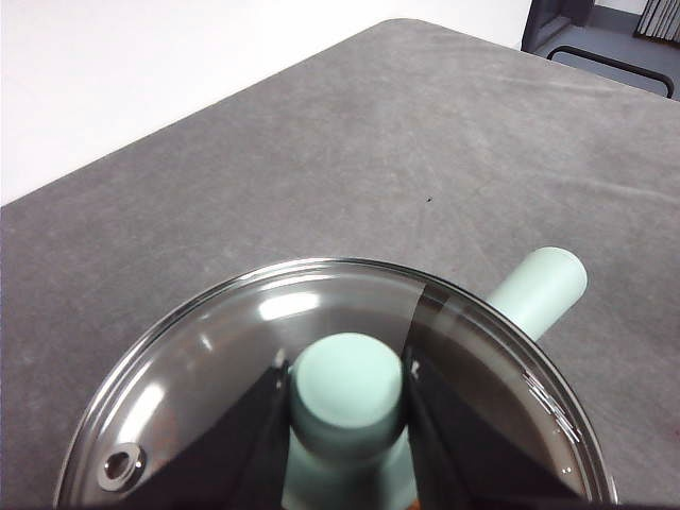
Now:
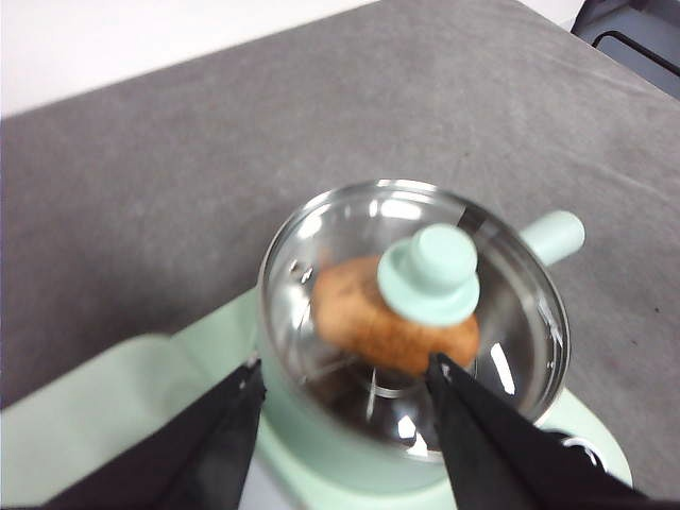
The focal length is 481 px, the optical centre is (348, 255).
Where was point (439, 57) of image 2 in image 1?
[379, 103]
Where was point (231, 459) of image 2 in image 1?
on the gripper
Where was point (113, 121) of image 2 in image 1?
[1, 251]
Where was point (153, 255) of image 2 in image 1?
[43, 416]
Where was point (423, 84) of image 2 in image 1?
[366, 133]
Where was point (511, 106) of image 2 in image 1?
[470, 137]
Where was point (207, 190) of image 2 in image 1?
[116, 311]
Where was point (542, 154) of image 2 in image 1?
[517, 181]
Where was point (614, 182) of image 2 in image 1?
[609, 195]
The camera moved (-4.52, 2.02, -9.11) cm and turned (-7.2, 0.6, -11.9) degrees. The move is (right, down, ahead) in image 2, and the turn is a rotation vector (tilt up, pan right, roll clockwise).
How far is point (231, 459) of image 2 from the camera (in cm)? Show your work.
In image 1: it moves with the camera, so can't triangulate
Depth by eye ≈ 9.7 cm
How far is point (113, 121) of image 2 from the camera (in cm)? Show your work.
In image 1: (1, 251)
Lens distortion: small
Corrected for the turn = (1, 251) rotated by (7.2, -0.6, 11.9) degrees = (2, 116)
Shift in x = 2 − 113 = -111 px
Pixels from centre = 2 − 348 = -346 px
Depth = (focal length × move right − pixels from centre × move ahead) ÷ shift = (481 × (-4.52) − (-346) × (-9.11)) ÷ (-111) = (-2174.12 − 3152.06) ÷ (-111) = -5326.18 ÷ (-111) = 48.0 cm
